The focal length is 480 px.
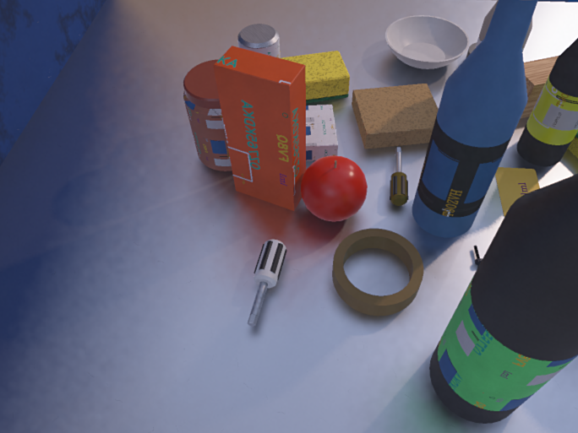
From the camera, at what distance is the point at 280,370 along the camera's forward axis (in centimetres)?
48.2

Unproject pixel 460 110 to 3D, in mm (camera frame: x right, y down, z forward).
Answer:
(157, -97, 435)

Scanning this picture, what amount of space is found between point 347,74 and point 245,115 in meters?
0.259

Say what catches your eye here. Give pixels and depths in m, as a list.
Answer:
- box (395,115): 0.666 m
- bottle (544,288): 0.269 m

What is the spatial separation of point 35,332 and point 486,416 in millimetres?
455

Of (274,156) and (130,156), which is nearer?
(274,156)

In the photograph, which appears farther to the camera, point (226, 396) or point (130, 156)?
point (130, 156)

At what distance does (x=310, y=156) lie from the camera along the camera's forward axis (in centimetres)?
64.9

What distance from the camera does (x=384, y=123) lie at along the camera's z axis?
65.6cm

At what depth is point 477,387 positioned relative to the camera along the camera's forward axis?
391 millimetres

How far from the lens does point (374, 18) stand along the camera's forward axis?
870mm

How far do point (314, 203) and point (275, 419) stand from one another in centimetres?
23.0

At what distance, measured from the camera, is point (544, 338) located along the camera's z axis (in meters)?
0.299

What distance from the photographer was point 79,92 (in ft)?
2.500

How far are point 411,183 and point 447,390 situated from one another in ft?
0.909

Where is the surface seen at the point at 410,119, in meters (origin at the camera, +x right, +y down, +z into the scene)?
(0.168, -0.135, 0.660)

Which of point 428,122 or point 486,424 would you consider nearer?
point 486,424

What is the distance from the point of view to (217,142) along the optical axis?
1.968ft
